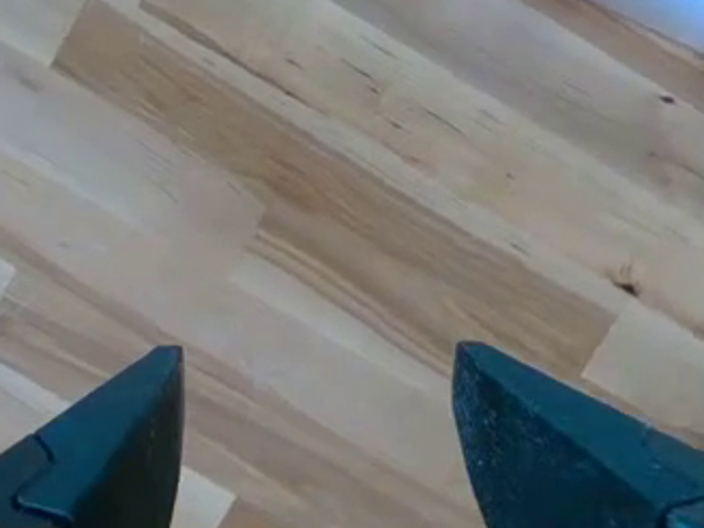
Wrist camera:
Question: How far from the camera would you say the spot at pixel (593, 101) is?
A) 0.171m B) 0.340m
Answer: B

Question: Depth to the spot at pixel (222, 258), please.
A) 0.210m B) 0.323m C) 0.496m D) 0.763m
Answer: B

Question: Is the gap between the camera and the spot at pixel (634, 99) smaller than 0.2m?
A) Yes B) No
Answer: B

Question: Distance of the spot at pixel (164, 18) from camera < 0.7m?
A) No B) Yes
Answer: B

